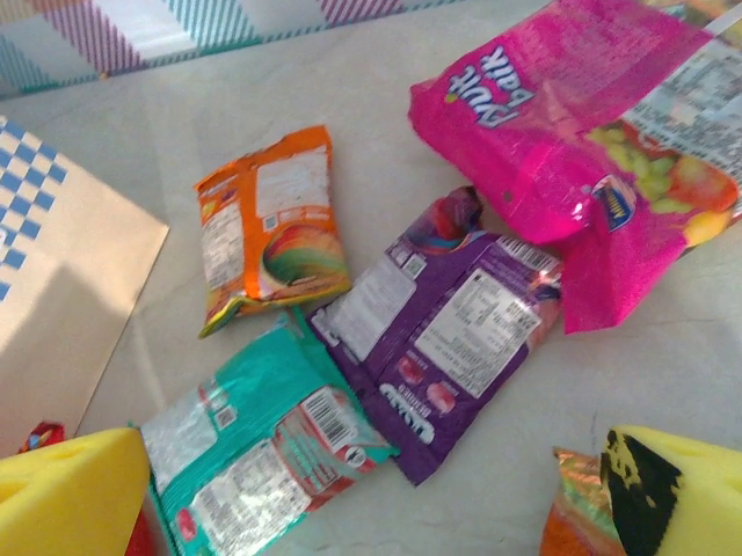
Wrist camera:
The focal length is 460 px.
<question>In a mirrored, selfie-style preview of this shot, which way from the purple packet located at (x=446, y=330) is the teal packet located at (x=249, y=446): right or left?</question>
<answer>Right</answer>
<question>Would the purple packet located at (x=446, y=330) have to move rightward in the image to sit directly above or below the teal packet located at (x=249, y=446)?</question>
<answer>No</answer>
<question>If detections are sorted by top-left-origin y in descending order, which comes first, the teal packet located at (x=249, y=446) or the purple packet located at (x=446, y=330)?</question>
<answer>The teal packet</answer>
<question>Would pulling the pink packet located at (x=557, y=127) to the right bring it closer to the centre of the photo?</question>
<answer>No</answer>
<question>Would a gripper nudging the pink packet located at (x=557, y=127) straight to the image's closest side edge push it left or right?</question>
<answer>Right</answer>
